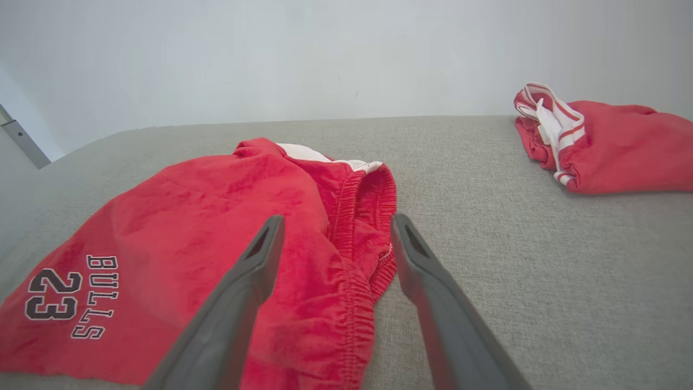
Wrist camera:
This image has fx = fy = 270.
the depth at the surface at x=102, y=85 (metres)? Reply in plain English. Relative to the camera, the surface at x=102, y=85 sits at a depth of 0.687 metres.
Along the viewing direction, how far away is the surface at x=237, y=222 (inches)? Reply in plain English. Seen from the camera, the surface at x=237, y=222 lies at a depth of 7.3 inches.
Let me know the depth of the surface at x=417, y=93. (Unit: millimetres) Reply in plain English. The surface at x=417, y=93 sits 543 millimetres from the camera.
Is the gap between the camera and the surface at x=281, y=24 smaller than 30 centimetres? no
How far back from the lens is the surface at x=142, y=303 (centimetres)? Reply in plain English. The surface at x=142, y=303 appears at a camera distance of 17.1 centimetres.
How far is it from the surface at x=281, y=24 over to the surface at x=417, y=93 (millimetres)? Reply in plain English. The real-world distance between the surface at x=281, y=24 and the surface at x=417, y=93 is approximately 308 millimetres.
